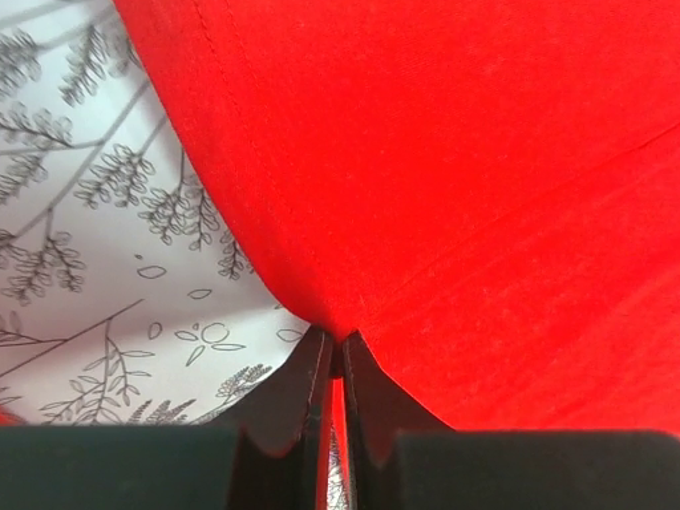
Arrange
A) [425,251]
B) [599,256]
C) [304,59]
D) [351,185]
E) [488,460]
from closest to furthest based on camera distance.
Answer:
1. [488,460]
2. [304,59]
3. [351,185]
4. [425,251]
5. [599,256]

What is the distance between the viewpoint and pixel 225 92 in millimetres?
121

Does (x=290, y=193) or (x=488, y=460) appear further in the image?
(x=290, y=193)

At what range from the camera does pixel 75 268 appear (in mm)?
135

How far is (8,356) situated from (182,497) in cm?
14.0

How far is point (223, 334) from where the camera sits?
0.161 m

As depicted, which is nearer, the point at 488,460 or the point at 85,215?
the point at 488,460

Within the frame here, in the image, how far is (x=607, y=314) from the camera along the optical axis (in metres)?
0.208

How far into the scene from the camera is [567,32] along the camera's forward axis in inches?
5.54

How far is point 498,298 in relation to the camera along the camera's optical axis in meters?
0.184

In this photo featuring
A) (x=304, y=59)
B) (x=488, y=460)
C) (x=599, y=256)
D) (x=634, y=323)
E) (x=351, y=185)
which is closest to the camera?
(x=488, y=460)

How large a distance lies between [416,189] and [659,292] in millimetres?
129

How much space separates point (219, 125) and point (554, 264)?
4.93 inches

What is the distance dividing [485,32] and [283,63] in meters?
0.053

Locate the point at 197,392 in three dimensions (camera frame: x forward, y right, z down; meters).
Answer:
(0.170, -0.047, 0.045)

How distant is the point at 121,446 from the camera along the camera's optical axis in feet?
0.104

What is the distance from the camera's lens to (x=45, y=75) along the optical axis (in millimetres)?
110

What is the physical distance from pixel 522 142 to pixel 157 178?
0.103 m

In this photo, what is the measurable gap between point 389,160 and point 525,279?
0.074 meters

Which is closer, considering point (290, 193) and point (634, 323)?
point (290, 193)

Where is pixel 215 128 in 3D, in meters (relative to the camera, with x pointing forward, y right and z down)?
(0.124, -0.029, -0.030)

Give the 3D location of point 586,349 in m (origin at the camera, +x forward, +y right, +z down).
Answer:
(0.216, 0.103, 0.040)

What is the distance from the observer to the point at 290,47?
0.396 ft
